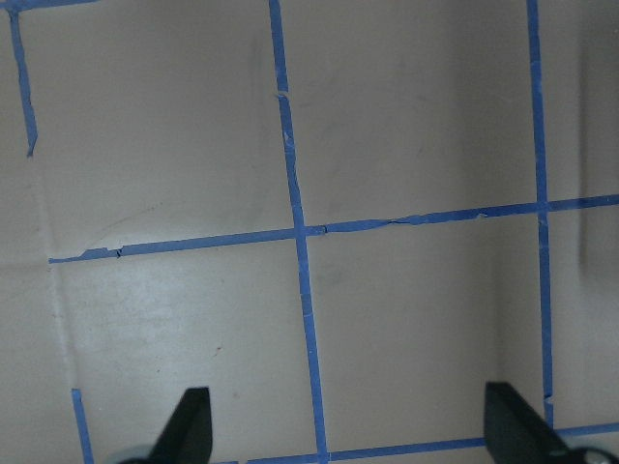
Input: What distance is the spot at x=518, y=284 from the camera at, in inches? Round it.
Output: It's roughly 18 inches from the lens.
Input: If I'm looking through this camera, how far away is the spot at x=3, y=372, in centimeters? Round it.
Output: Close to 46 centimeters.
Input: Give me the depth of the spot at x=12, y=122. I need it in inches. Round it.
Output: The depth is 17 inches.
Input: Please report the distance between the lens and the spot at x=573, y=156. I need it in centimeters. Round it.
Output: Approximately 43 centimeters.
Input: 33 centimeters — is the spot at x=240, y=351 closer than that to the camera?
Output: No
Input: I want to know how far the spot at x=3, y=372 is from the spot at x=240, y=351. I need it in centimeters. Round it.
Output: The distance is about 25 centimeters.
